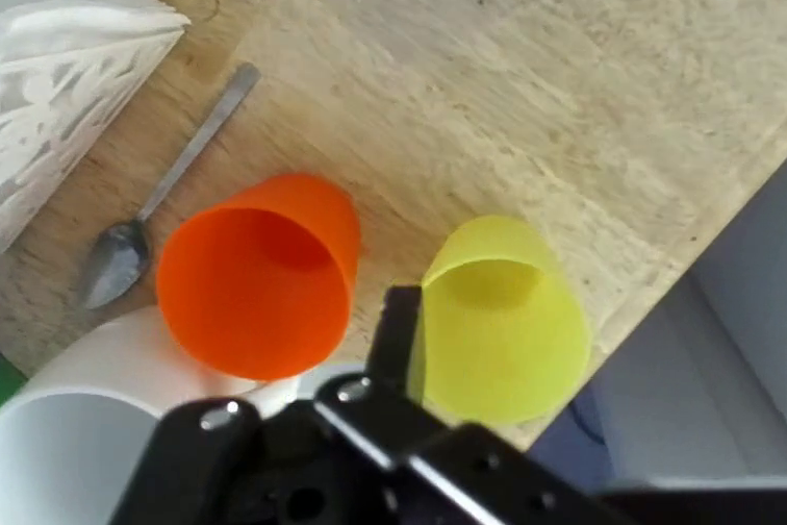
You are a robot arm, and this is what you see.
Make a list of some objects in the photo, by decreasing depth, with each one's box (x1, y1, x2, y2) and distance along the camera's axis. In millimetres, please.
metal spoon: [78, 63, 260, 309], 373 mm
yellow cup: [423, 216, 590, 424], 370 mm
orange cup: [156, 174, 360, 381], 367 mm

